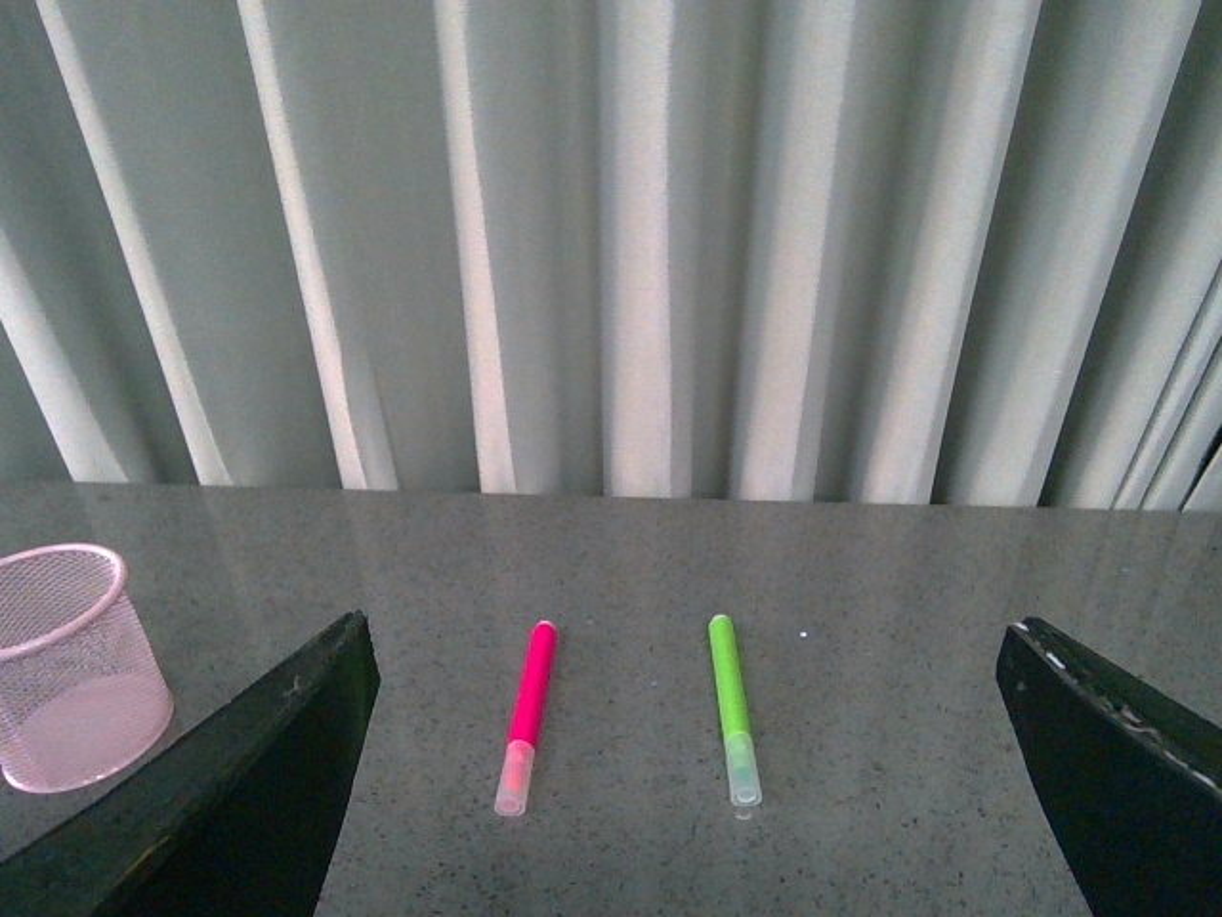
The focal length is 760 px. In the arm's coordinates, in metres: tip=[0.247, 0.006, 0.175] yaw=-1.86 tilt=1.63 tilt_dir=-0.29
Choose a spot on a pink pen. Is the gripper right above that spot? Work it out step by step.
Pink pen: at (531, 692)
Spot straight below the gripper: below the picture
Gap right in the picture ~ -0.063 m
Gap up in the picture ~ 0.255 m
Picture right, in the arm's axes = (cos(yaw), sin(yaw)) = (cos(-1.86), sin(-1.86)) = (-0.285, -0.958)
Picture up, in the arm's axes = (-sin(yaw), cos(yaw)) = (0.958, -0.285)
Move = gap right * picture right + gap up * picture up = -0.063 * (-0.285, -0.958) + 0.255 * (0.958, -0.285) = (0.262, -0.012) m
New position = tip + move = (0.247, 0.006) + (0.262, -0.012) = (0.509, -0.006) m
Distance to move = sqrt(0.262**2 + (-0.012)**2) = 0.262 m
Lined up (within 0.02 m)? 0.262 >= 0.02, so no
